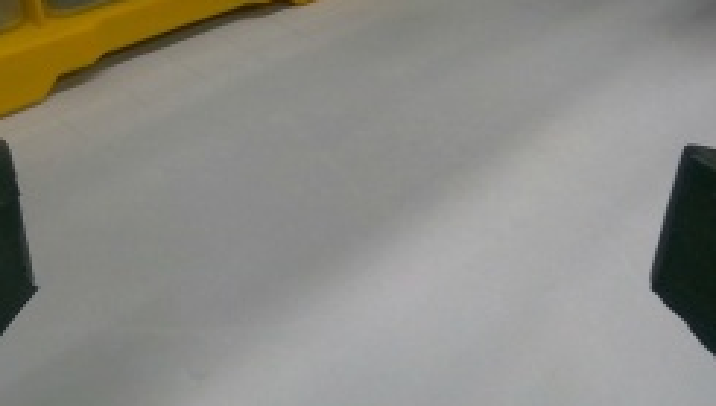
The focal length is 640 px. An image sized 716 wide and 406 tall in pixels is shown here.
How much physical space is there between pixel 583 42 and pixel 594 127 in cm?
8.0

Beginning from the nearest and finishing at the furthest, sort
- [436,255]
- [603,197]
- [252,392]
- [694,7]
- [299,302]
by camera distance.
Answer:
1. [252,392]
2. [299,302]
3. [436,255]
4. [603,197]
5. [694,7]

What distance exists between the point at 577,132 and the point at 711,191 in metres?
0.192

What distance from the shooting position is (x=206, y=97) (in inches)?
10.01

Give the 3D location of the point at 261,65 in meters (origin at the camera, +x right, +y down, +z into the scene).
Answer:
(-0.043, -0.061, 0.278)

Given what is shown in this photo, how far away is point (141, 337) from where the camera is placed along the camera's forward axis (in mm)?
163

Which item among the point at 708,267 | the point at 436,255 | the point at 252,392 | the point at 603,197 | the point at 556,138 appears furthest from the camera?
the point at 556,138

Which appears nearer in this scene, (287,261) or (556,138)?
(287,261)

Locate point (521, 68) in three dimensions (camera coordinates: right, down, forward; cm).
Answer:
(7.5, -6.2, 30.0)

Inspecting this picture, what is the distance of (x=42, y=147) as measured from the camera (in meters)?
0.219

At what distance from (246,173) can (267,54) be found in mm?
87

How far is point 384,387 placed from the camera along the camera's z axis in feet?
0.529

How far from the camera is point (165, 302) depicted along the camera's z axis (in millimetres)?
173

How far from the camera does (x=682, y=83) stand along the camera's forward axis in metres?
0.306

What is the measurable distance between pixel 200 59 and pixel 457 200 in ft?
0.436

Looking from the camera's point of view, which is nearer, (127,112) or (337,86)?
(127,112)

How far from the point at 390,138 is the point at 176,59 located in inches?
4.08

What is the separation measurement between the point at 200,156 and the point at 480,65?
0.467 ft

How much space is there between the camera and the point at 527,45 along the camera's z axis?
0.320m

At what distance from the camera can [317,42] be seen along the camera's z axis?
30.0 cm

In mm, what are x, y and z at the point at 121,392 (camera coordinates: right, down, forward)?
(-58, 46, 150)

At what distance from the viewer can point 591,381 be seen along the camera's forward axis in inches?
6.71

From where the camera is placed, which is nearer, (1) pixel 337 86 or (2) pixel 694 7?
(1) pixel 337 86
